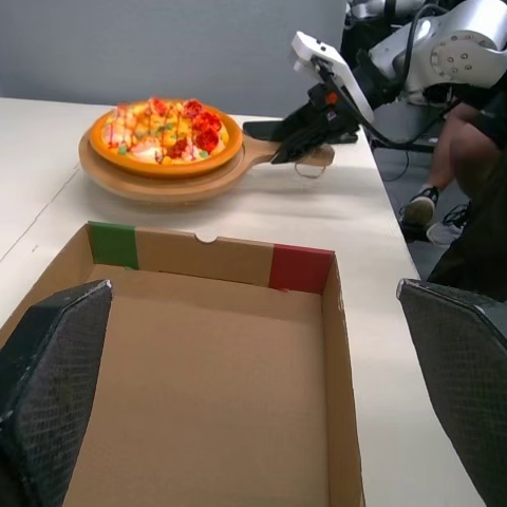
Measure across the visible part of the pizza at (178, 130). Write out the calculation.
True size ≈ 13.5 cm
Endpoints: (102, 130), (227, 130)
Size in the image = 227 - 102 = 125 px
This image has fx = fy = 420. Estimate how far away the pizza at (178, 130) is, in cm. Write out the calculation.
Depth = focal length × true size / size in the image = 420 × 13.5 / 125 = 45.4 cm
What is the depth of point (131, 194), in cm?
40.5
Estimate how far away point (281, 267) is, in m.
0.353
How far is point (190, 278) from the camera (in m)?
0.368
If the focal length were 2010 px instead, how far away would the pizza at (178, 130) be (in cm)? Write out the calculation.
Depth = focal length × true size / size in the image = 2010 × 13.5 / 125 = 217.1 cm
